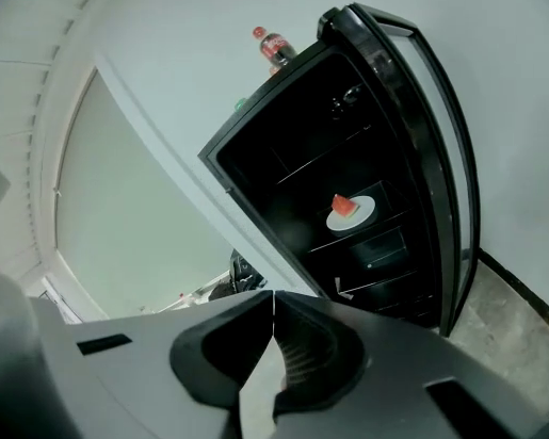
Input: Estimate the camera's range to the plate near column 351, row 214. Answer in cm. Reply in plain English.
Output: The picture puts the plate near column 351, row 214 at a depth of 45.3 centimetres.
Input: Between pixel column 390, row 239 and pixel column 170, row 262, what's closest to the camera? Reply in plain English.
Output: Of pixel column 390, row 239 and pixel column 170, row 262, nearest the camera position is pixel column 390, row 239.
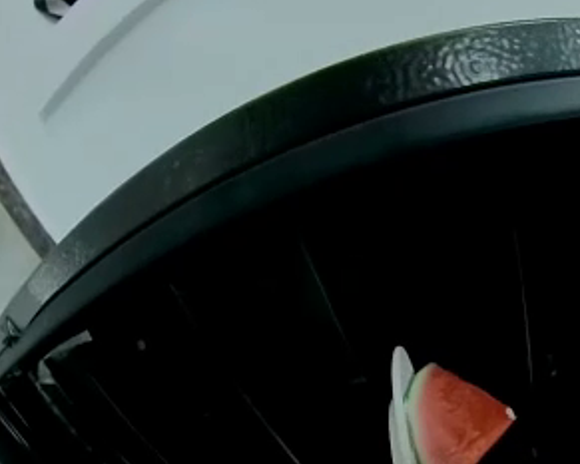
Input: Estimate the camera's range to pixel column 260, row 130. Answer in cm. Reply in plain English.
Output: The picture puts pixel column 260, row 130 at a depth of 11.2 centimetres.
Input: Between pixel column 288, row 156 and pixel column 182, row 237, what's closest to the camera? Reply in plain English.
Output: Of pixel column 288, row 156 and pixel column 182, row 237, nearest the camera position is pixel column 288, row 156.
